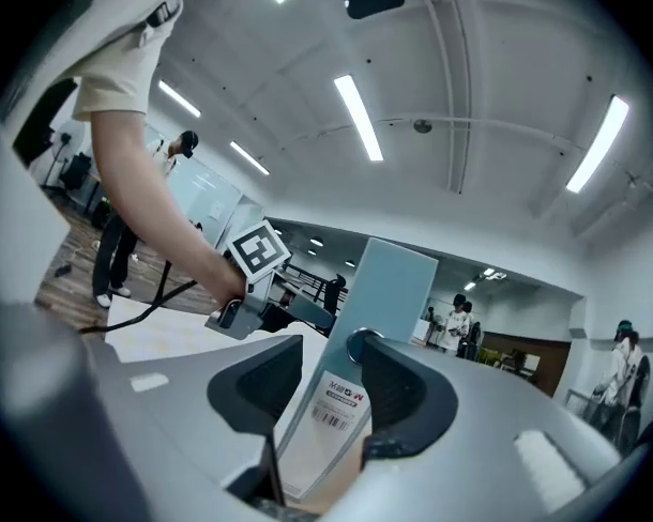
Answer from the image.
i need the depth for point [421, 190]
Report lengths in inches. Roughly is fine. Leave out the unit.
104
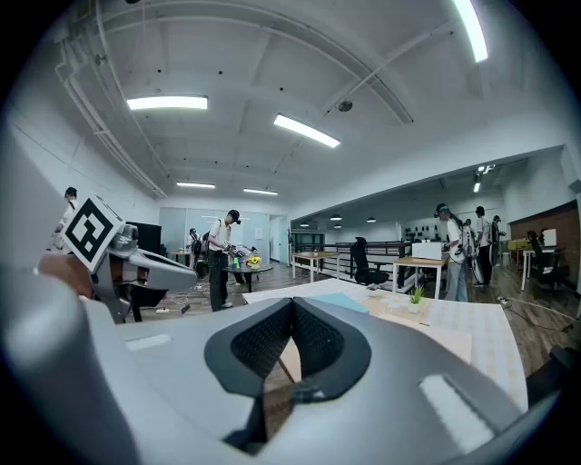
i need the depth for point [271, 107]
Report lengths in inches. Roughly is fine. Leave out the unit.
84
